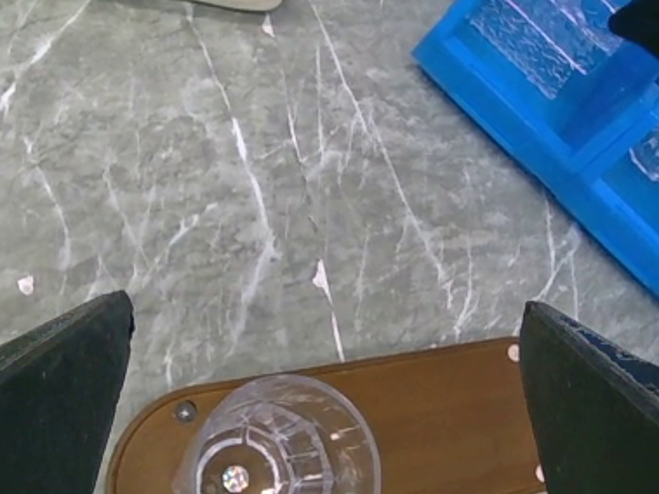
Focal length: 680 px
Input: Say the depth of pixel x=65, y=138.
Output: 16.4 in.
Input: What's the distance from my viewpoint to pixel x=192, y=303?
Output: 16.3 in.
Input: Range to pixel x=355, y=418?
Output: 12.1 in.
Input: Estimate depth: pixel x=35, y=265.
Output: 15.2 in.
